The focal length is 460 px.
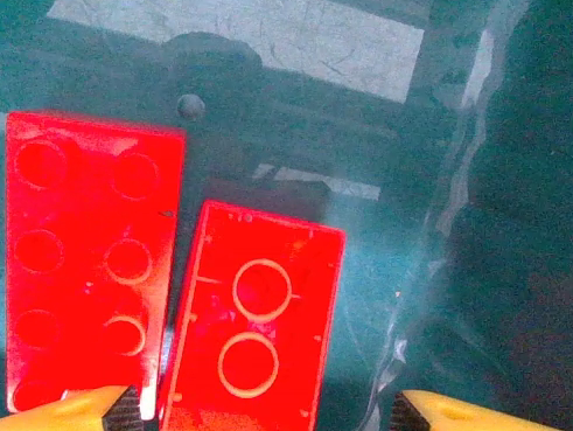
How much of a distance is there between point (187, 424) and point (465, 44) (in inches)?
4.17

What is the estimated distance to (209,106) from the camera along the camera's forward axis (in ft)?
0.340

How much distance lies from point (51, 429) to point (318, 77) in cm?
8.7

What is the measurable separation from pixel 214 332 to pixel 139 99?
5.3 cm

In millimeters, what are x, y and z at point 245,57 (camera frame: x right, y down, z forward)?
(-9, -35, 103)

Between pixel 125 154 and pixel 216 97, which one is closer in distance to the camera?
pixel 125 154

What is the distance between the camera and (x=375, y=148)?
0.369 feet

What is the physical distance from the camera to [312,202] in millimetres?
113

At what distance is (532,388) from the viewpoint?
97 mm

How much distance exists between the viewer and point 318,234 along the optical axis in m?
0.101

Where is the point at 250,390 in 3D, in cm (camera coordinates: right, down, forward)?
(-0.8, 3.8, 9.8)

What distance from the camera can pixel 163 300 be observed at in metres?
0.092

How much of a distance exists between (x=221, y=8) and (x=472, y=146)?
0.066m

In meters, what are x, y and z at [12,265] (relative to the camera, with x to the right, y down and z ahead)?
(-0.052, 0.009, 0.084)

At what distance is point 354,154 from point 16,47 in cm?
7.7

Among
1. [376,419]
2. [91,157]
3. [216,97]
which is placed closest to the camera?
[91,157]

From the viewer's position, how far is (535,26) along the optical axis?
0.108 metres

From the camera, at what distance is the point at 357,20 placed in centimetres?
10.5

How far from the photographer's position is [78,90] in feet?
0.321

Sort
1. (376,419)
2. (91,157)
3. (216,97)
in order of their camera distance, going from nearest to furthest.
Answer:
1. (91,157)
2. (216,97)
3. (376,419)

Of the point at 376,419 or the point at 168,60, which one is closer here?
the point at 168,60
